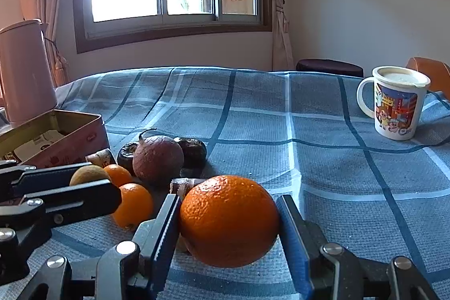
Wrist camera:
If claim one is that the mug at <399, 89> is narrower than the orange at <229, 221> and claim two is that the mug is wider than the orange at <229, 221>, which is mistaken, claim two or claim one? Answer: claim one
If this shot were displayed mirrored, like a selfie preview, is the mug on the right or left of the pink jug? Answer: left
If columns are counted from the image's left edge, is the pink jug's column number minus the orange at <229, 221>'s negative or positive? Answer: negative
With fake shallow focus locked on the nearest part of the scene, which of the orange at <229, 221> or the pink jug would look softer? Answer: the pink jug
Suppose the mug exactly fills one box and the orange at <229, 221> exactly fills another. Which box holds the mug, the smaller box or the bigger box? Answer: the bigger box
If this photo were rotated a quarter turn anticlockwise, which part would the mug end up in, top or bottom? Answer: top
